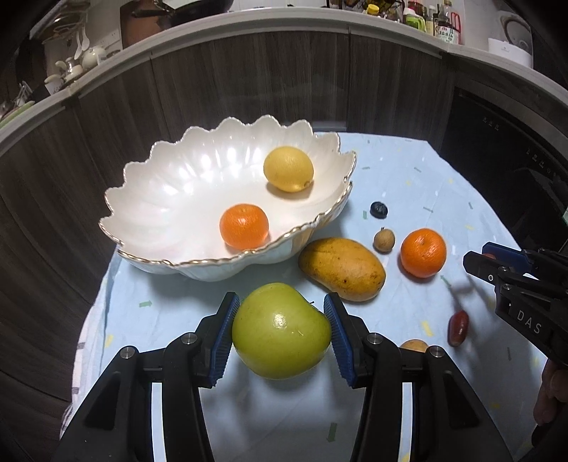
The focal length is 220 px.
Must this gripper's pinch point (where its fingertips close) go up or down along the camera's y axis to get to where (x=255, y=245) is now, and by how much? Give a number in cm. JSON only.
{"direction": "up", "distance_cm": 3.2}

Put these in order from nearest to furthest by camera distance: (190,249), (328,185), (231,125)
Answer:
(190,249) < (328,185) < (231,125)

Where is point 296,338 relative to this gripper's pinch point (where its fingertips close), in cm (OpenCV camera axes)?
(0.6, 0.4, -4.8)

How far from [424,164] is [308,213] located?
0.905 feet

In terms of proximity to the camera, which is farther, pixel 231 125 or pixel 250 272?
pixel 231 125

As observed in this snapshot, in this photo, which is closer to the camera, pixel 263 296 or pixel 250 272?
pixel 263 296

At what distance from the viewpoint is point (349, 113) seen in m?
0.594

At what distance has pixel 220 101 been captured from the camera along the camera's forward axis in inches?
21.44

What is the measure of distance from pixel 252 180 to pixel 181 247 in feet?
0.457

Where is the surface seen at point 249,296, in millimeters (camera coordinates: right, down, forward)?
(-16, 26, 102)

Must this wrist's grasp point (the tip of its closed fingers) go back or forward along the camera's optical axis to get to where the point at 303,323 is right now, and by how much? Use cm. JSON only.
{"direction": "back", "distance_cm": 4.4}

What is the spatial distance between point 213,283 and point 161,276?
5.9cm

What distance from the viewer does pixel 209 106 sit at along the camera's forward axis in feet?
1.808

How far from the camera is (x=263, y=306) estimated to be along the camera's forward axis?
0.091m

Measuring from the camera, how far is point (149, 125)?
55.7 cm

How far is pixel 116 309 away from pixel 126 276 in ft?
0.135

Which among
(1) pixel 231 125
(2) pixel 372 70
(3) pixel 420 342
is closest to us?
(3) pixel 420 342

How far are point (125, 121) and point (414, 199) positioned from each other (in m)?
0.843

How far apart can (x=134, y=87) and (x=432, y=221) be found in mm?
836

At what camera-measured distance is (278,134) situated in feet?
0.990

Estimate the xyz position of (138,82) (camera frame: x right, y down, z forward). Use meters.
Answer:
(-0.450, -0.500, 0.432)

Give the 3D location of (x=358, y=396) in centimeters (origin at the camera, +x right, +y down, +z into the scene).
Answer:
(5.4, 10.7, 11.8)

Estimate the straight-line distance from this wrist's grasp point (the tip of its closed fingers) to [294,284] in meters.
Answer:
0.058

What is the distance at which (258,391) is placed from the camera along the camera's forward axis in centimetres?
12.6

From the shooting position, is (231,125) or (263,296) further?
(231,125)

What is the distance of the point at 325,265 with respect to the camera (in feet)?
0.554

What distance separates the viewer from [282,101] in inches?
22.17
